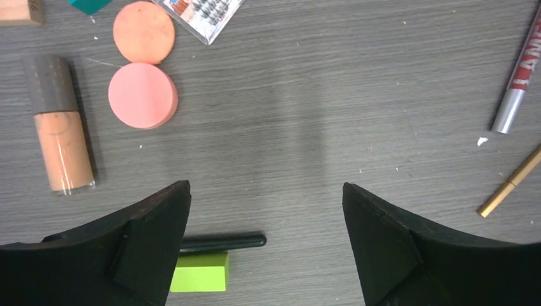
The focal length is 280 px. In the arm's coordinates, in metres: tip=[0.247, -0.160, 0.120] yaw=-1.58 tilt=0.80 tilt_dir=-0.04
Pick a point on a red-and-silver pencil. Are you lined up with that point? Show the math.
Red-and-silver pencil: pixel (513, 92)
Spot straight below the gripper: (264, 165)
Offset right in the image ≈ 0.218 m
Offset up in the image ≈ 0.065 m
Image right, in the arm's axes = (cos(yaw), sin(yaw)) = (cos(-1.58), sin(-1.58)) = (-0.009, -1.000)
Image up, in the arm's axes = (-sin(yaw), cos(yaw)) = (1.000, -0.009)
Move = offset right × image right + offset up × image up = 0.218 × (-0.009, -1.000) + 0.065 × (1.000, -0.009) = (0.063, -0.219) m
New position = tip + move = (0.247, -0.160) + (0.063, -0.219) = (0.310, -0.379) m
Length of the move = √(0.063² + (-0.219)²) = 0.228 m
Lined up (within 0.02 m)? 0.228 ≥ 0.02, so no
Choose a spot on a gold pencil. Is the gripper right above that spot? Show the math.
Gold pencil: pixel (532, 160)
Spot straight below the gripper: (264, 165)
Offset right in the image ≈ 0.248 m
Offset up in the image ≈ 0.003 m
Image right, in the arm's axes = (cos(yaw), sin(yaw)) = (cos(-1.58), sin(-1.58)) = (-0.009, -1.000)
Image up, in the arm's axes = (-sin(yaw), cos(yaw)) = (1.000, -0.009)
Move = offset right × image right + offset up × image up = 0.248 × (-0.009, -1.000) + 0.003 × (1.000, -0.009) = (0.001, -0.248) m
New position = tip + move = (0.247, -0.160) + (0.001, -0.248) = (0.248, -0.408) m
Length of the move = √(0.001² + (-0.248)²) = 0.248 m
Lined up (within 0.02 m)? 0.248 ≥ 0.02, so no
